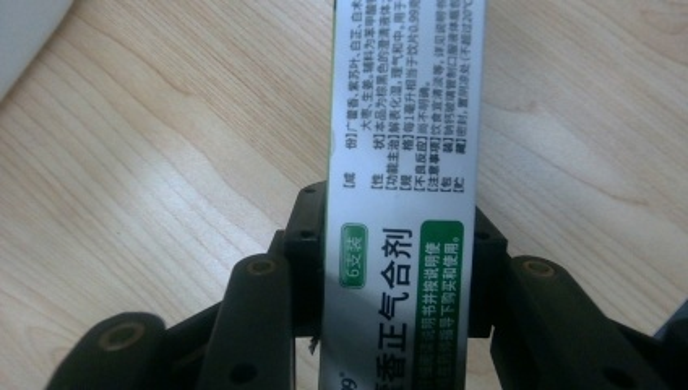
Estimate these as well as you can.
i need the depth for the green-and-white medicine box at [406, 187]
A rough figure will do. about 7 centimeters
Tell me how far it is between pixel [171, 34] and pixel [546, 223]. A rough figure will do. about 19 centimeters
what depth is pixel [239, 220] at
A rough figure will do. about 16 centimeters
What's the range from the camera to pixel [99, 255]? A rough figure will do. about 16 centimeters
